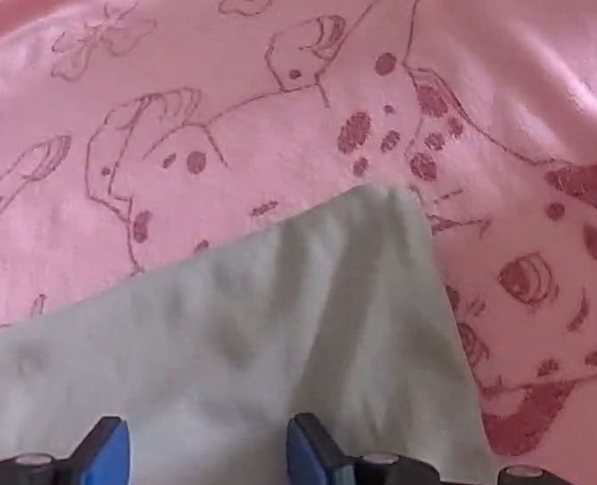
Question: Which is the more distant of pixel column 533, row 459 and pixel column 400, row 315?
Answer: pixel column 400, row 315

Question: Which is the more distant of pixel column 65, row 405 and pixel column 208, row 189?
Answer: pixel column 208, row 189

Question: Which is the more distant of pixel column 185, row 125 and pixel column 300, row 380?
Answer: pixel column 185, row 125

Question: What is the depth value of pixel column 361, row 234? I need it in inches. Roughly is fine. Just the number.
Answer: 7

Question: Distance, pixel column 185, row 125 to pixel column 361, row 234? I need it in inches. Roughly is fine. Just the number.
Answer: 4

